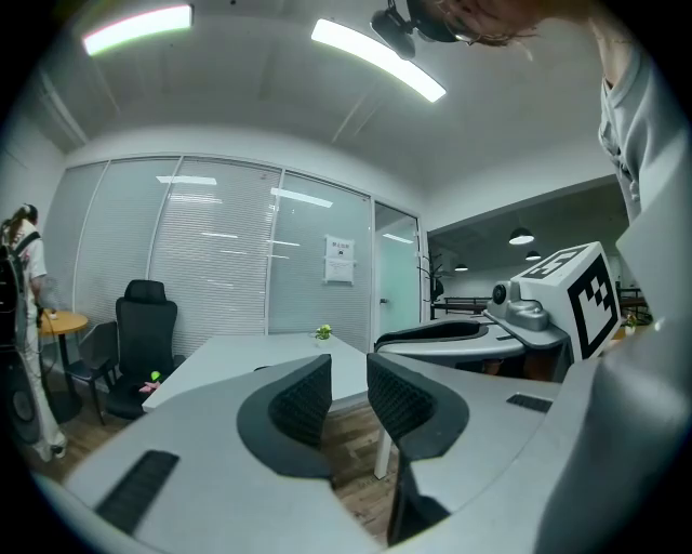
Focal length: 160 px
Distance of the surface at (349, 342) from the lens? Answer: About 1.60 metres
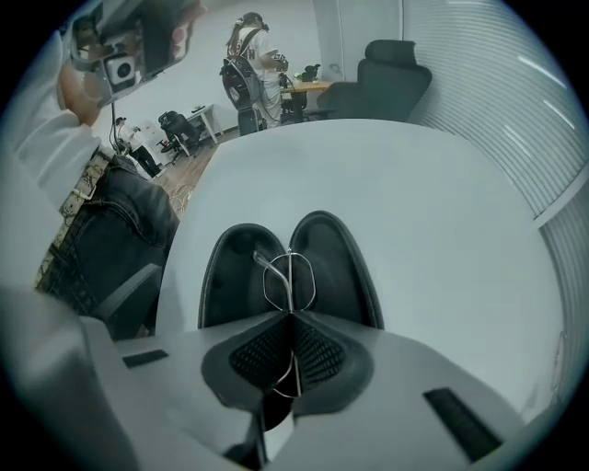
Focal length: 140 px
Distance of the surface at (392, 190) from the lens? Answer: About 0.17 metres
